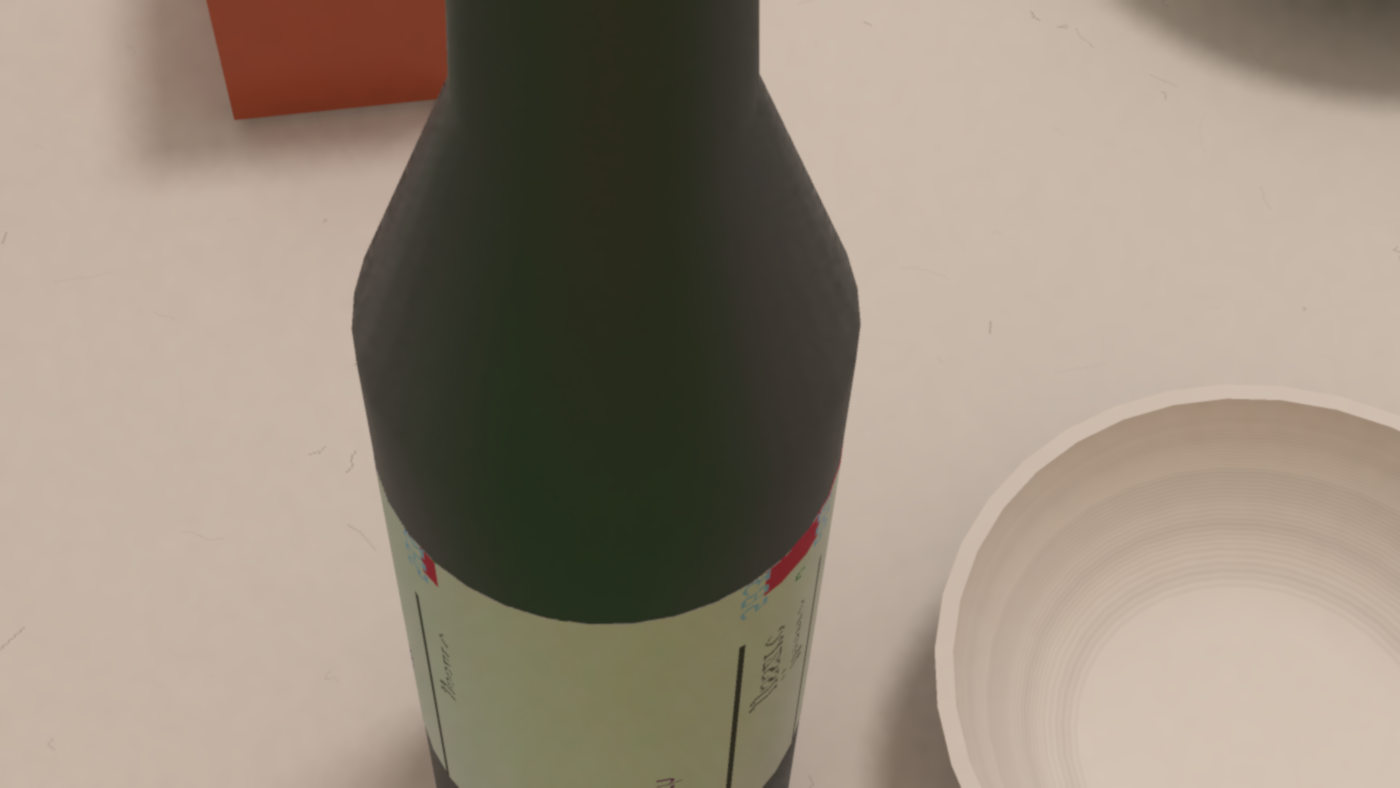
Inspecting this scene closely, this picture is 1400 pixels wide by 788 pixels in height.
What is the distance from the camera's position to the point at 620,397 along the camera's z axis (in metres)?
0.229

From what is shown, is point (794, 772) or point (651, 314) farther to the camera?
point (794, 772)

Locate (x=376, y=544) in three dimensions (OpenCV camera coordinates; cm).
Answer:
(-5.9, 2.7, 39.5)

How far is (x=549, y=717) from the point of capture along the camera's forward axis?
0.284 metres

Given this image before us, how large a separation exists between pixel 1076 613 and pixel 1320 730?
4.6cm

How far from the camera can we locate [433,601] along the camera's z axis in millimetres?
275

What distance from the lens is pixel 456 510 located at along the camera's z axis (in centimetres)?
24.7

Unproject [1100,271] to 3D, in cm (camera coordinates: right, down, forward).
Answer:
(8.0, -2.4, 43.3)

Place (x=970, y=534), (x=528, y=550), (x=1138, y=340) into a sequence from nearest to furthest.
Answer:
(x=528, y=550), (x=970, y=534), (x=1138, y=340)

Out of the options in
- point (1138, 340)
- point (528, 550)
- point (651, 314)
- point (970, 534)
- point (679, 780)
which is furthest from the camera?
point (1138, 340)

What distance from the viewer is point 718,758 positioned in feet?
0.996

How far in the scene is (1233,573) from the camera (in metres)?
0.391

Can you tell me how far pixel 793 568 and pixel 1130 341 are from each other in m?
0.172

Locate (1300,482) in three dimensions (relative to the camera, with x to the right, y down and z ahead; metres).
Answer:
(0.108, 0.016, 0.389)

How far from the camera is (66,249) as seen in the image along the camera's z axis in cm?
42.9

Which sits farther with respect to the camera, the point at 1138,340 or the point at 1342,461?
the point at 1138,340

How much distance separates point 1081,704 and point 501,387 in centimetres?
17.9

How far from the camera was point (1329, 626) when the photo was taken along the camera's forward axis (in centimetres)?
38.7

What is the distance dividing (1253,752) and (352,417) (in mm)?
175

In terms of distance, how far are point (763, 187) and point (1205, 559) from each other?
0.633 feet

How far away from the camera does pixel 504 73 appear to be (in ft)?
0.667

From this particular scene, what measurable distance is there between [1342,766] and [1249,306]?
9.9 cm

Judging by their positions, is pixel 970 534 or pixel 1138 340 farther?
pixel 1138 340
